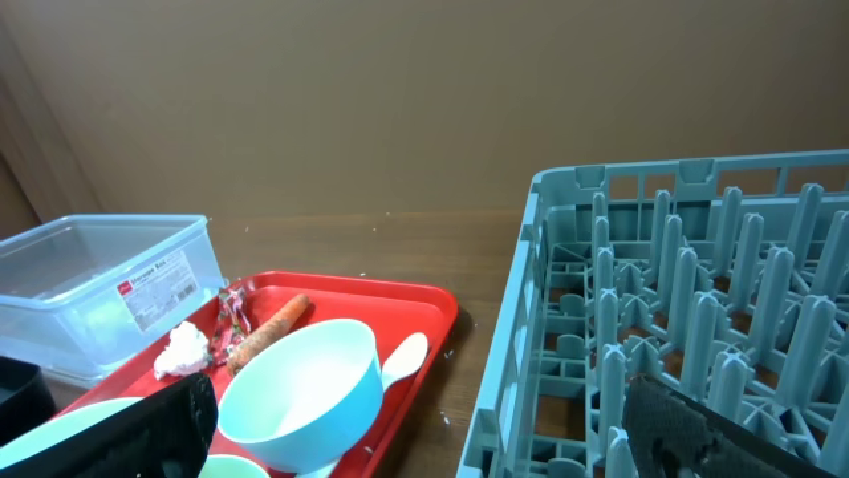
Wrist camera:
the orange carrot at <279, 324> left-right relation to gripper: Left.
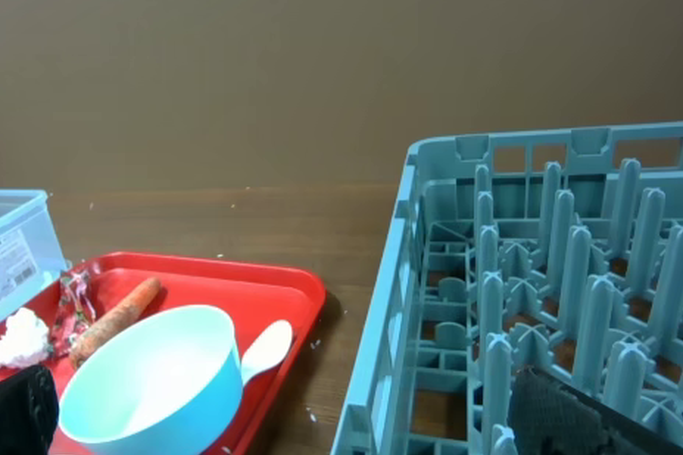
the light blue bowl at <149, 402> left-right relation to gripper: Left.
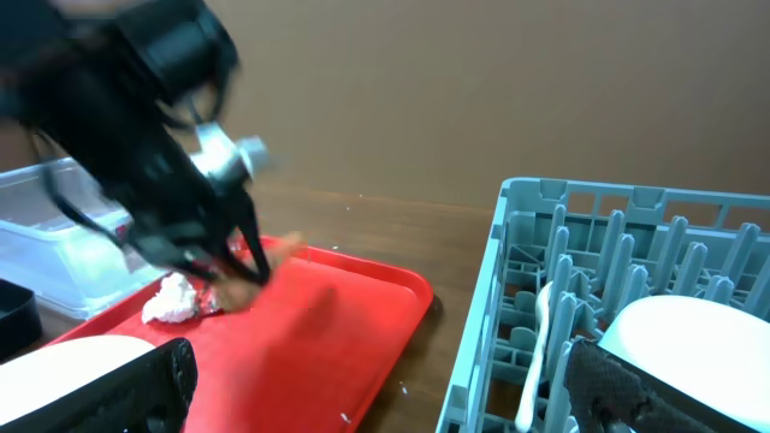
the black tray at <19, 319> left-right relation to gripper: Left.
